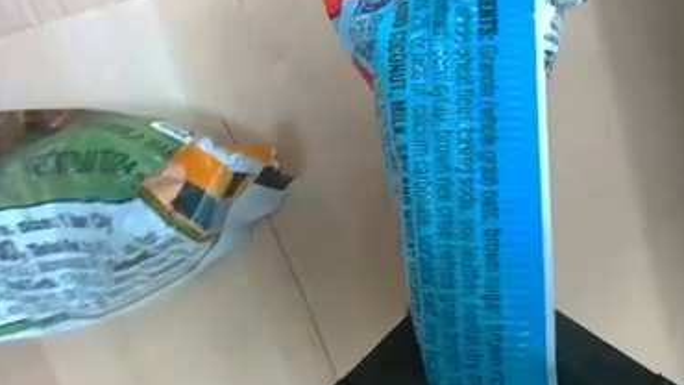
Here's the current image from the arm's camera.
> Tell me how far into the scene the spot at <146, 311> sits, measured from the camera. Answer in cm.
12 cm
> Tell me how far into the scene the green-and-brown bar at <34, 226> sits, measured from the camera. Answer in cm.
10 cm
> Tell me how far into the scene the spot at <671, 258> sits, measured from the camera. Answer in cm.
11 cm
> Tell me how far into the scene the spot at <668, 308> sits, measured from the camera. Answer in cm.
11 cm
